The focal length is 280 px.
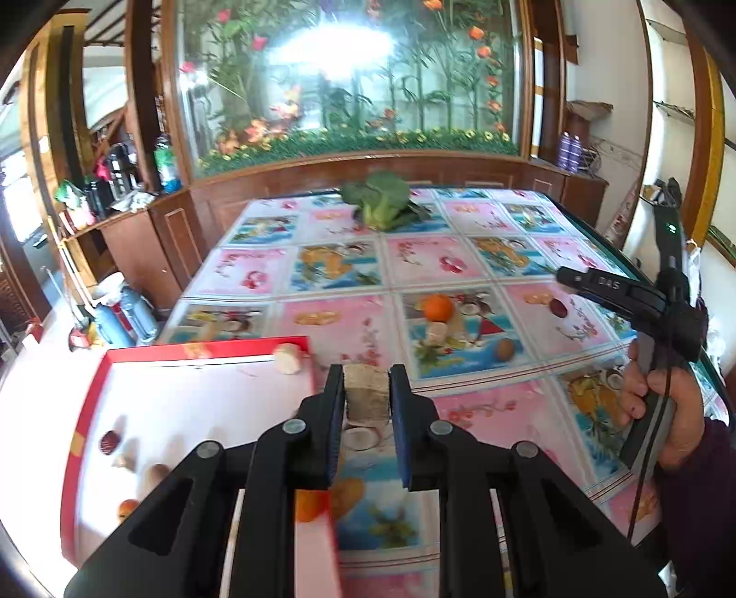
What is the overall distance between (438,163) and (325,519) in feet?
4.572

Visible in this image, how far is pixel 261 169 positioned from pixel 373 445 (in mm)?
1287

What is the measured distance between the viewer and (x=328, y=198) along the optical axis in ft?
2.040

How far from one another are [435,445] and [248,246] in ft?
1.558

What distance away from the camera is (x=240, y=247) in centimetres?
46.2

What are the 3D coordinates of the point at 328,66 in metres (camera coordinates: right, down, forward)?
(-0.168, -1.083, 0.950)

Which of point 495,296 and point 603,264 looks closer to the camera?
point 495,296

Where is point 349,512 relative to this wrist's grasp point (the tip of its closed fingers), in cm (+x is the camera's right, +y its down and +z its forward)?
(-1.1, 11.5, 3.2)

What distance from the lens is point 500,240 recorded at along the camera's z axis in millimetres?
456

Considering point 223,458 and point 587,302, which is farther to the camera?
point 587,302

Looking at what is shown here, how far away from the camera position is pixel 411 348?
283mm

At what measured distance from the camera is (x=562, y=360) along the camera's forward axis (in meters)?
0.251

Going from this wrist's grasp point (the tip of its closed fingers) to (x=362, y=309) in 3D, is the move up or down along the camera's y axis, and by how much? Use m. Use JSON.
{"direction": "up", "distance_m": 0.027}

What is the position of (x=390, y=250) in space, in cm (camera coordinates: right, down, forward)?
(4.0, -8.2, 43.6)

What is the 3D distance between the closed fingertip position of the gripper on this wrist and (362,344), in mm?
161

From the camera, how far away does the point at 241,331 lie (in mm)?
311

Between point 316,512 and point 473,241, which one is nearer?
point 316,512

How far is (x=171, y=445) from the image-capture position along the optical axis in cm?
18.4

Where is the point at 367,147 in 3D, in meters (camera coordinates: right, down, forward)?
(0.013, -0.739, 1.199)

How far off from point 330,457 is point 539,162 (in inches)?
68.38

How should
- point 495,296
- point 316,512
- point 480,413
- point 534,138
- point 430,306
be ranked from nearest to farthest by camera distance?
point 316,512 → point 480,413 → point 430,306 → point 495,296 → point 534,138

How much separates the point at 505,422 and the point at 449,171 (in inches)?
51.54

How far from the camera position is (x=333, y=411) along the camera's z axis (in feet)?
0.289

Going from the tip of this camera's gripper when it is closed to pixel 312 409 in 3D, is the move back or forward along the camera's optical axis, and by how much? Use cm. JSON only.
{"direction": "back", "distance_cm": 4.1}

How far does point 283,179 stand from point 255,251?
90.6cm

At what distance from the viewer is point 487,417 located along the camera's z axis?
0.705 ft

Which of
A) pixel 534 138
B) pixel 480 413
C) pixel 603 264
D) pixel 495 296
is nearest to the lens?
pixel 480 413
